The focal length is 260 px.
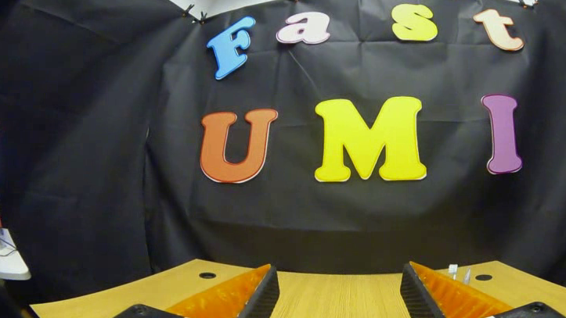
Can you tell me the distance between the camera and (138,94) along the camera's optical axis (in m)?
0.753

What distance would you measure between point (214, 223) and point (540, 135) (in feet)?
3.145

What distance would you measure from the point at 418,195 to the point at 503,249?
31.5 centimetres

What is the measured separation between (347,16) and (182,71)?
58.3 centimetres

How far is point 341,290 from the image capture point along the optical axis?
0.454 m

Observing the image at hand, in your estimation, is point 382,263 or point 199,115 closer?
point 382,263

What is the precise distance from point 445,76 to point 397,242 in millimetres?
514

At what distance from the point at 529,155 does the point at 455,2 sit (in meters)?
0.628

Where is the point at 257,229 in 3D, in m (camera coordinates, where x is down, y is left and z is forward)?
(0.204, 0.071, 0.625)

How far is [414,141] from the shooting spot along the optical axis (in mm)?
538

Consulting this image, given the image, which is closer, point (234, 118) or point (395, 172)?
point (395, 172)

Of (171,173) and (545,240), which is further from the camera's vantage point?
(171,173)

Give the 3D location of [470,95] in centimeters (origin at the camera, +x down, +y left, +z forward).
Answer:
(-20.2, -48.3, 50.5)

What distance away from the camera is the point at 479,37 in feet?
1.660

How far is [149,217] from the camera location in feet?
2.323

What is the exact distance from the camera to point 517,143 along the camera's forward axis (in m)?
0.437

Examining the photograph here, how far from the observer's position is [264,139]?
65.9 cm

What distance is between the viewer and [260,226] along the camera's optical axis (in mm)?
624

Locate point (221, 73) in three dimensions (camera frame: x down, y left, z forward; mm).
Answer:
(-307, 210, 745)

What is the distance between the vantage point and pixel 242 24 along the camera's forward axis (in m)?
0.754

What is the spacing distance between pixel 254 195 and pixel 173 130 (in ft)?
1.209
